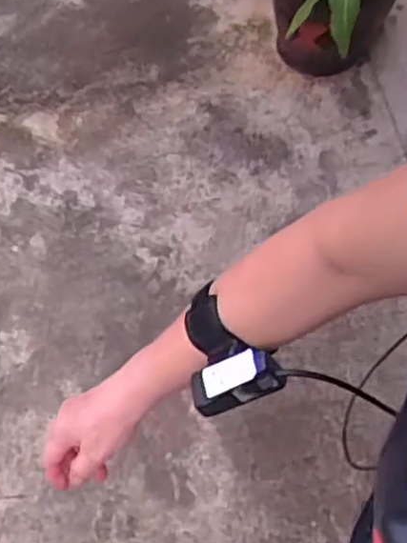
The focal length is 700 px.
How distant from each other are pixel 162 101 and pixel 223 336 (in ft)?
4.995

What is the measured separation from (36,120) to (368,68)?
93.2 centimetres

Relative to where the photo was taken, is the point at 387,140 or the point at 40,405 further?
the point at 387,140

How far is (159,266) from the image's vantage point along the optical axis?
1.711 m

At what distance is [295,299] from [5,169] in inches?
57.12

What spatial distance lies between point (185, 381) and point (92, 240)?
3.840 ft

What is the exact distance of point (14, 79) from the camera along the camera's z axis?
1.993m

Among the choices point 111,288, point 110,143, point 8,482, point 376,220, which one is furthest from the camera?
point 110,143

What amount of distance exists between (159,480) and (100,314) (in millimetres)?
400

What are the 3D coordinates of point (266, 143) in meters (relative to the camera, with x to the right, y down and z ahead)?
(0.165, -0.346, 1.911)

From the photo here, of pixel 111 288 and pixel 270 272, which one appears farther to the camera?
pixel 111 288

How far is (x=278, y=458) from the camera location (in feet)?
5.037

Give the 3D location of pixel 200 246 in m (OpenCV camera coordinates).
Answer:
(-0.010, -0.064, 1.764)

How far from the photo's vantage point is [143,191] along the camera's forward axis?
71.28 inches

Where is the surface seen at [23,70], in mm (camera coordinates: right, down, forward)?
(-529, -591, 2002)

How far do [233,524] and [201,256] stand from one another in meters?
0.625

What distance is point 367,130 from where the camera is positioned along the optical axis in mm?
1936

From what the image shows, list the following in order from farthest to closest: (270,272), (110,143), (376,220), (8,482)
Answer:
(110,143) > (8,482) > (270,272) > (376,220)

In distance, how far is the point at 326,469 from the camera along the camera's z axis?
1.534m

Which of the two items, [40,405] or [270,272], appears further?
[40,405]

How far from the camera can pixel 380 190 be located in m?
0.457

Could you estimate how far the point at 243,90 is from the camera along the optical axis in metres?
2.014

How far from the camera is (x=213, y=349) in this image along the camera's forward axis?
57.2cm
